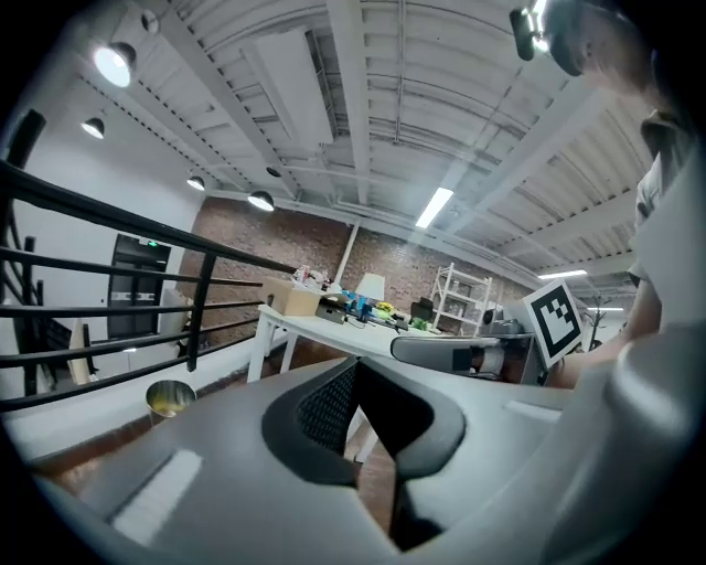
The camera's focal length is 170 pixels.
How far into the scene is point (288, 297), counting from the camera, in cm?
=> About 74.8 cm.
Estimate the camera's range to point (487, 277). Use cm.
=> Point (487, 277) sits about 347.2 cm away.
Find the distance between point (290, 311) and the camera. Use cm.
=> Estimated at 77.2 cm.
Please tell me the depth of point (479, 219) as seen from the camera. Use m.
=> 2.758 m from the camera.
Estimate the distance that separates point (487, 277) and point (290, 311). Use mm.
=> That's roughly 4493 mm.
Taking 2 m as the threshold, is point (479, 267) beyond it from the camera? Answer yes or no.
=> yes
